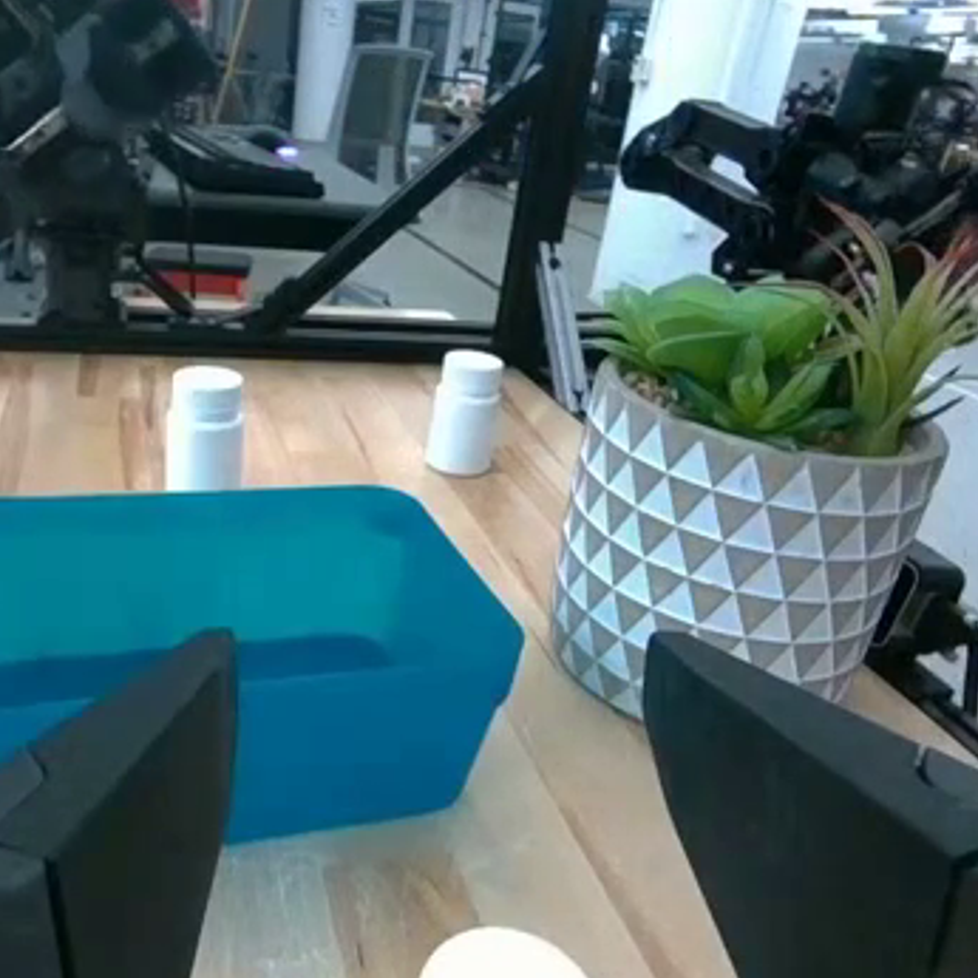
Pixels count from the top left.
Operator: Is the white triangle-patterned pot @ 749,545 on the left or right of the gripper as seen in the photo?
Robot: right
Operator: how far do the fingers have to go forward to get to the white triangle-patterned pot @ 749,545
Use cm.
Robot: 25.4
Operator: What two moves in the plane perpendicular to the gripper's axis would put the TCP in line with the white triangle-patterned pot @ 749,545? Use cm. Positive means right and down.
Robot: [14.8, 8.7]
